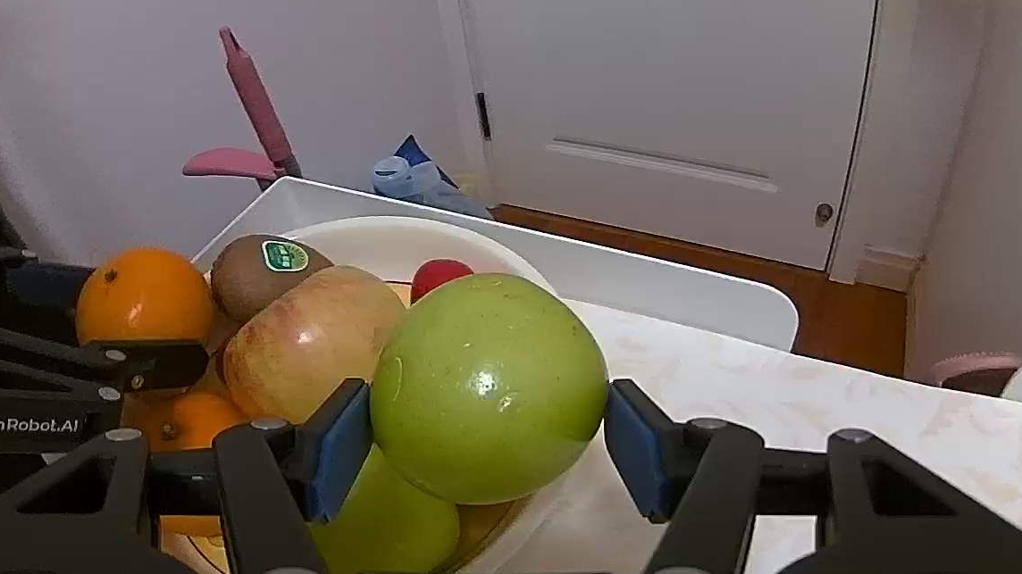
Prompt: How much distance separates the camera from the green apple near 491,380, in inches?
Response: about 4.7 in

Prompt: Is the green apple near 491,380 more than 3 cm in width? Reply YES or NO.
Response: YES

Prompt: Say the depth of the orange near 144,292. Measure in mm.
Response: about 226 mm

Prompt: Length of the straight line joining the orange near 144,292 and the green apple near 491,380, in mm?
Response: about 166 mm

